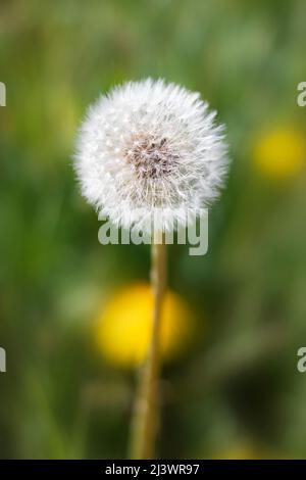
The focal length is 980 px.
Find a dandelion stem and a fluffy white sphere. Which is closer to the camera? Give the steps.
Dandelion stem: pixel (150, 366), depth ≈ 31.3 cm
Fluffy white sphere: pixel (150, 154), depth ≈ 28.1 cm
Comparison: 28.1 < 31.3
Closer to the camera: fluffy white sphere
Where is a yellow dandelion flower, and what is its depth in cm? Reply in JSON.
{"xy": [137, 325], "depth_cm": 36.6}
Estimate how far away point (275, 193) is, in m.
0.404
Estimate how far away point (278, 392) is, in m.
0.368
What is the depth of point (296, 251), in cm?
38.5
